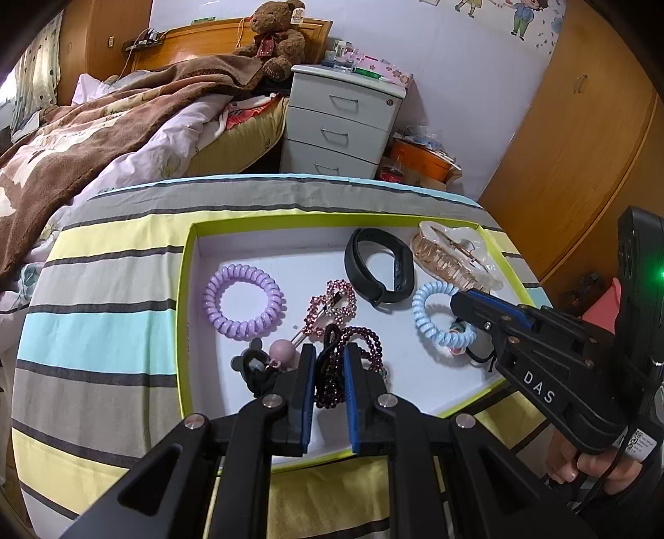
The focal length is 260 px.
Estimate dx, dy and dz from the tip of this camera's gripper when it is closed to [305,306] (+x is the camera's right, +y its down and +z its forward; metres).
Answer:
(-0.015, -0.021, 0.037)

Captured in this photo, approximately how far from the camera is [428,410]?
140 mm

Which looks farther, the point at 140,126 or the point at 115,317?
the point at 140,126

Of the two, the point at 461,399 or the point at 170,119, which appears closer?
the point at 461,399

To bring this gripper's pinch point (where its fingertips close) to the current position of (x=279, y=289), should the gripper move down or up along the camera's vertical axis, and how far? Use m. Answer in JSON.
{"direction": "up", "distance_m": 0.032}

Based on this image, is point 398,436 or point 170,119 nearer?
point 398,436

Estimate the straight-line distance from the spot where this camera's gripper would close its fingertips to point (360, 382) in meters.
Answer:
0.044

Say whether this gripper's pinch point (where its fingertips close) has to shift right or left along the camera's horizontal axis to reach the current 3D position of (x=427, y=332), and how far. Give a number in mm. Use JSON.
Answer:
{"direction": "right", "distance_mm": 64}

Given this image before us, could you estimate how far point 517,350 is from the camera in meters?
0.092

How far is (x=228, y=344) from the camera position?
0.459 feet

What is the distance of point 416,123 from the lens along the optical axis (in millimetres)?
1043

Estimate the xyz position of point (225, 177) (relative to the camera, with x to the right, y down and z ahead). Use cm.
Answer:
(-11.1, -11.7, 24.3)

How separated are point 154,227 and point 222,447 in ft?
0.649

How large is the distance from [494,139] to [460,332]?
4.454ft

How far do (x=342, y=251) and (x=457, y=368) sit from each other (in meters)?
0.129

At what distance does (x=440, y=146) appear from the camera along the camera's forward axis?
1.062m

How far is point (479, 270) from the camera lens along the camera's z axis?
0.578ft

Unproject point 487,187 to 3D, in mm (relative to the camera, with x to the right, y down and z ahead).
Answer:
(875, -538, 1131)

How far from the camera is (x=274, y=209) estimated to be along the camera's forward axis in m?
0.224

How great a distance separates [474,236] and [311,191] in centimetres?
16.6

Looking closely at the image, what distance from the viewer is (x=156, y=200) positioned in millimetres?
202

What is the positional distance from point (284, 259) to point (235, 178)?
0.428ft

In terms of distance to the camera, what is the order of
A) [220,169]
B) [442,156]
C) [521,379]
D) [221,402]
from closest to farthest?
[521,379]
[221,402]
[220,169]
[442,156]

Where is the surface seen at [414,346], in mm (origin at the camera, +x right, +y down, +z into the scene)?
(60, 43, 168)

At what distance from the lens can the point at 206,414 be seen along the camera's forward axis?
0.111 meters

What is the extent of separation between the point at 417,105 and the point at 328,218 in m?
1.230

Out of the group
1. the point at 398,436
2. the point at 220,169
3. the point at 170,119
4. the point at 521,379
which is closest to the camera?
the point at 398,436
